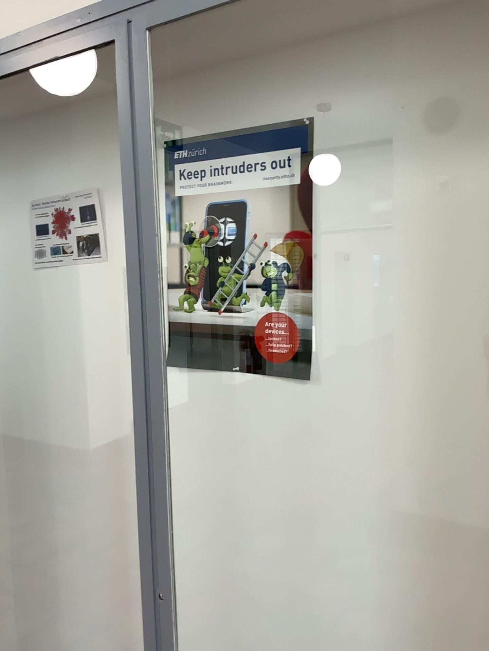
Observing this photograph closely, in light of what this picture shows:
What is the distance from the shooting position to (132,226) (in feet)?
3.25

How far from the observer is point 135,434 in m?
1.04

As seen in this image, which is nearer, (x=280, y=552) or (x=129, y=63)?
(x=129, y=63)

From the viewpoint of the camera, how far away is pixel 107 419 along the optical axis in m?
1.62

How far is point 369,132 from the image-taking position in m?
1.15

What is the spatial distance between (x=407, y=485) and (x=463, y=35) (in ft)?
3.02

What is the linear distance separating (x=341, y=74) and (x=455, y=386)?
0.71 m

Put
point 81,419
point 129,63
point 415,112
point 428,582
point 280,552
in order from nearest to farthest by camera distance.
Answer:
point 129,63 < point 415,112 < point 428,582 < point 280,552 < point 81,419

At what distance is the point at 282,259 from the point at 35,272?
2.88 ft

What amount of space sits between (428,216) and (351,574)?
83 centimetres

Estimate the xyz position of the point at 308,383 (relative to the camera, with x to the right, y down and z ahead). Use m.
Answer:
(0.15, 0.15, 1.28)

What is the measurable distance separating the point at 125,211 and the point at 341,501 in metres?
0.81

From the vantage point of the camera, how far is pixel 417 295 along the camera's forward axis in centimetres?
113

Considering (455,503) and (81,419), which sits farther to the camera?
(81,419)

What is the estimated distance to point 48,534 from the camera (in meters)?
1.79

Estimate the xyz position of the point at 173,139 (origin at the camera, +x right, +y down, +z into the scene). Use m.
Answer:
(-0.18, -0.47, 1.41)

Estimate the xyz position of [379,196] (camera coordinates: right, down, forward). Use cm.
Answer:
(29, -26, 115)

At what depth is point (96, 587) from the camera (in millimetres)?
1695

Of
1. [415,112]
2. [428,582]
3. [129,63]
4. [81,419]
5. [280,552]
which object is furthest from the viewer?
[81,419]

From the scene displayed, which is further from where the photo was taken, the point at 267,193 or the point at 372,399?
the point at 267,193

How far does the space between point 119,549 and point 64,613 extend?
0.37 metres

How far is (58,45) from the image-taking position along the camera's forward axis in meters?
1.05

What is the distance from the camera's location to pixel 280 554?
4.43 feet
